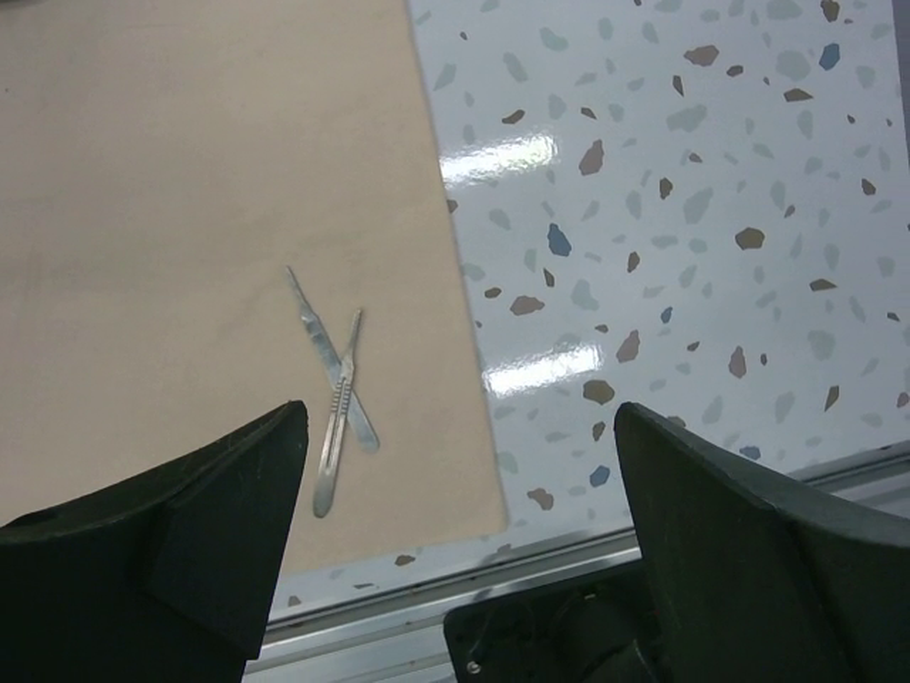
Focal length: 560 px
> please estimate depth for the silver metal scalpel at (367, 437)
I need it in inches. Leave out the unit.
13.9
